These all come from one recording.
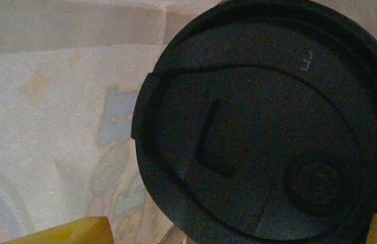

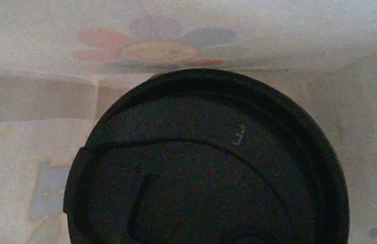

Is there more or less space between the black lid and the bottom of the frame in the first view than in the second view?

more

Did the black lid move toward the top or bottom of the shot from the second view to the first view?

top

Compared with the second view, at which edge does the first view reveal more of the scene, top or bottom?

bottom

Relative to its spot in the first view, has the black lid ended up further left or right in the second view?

left

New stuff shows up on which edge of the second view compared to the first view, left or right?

right

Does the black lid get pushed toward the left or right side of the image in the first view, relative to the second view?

right

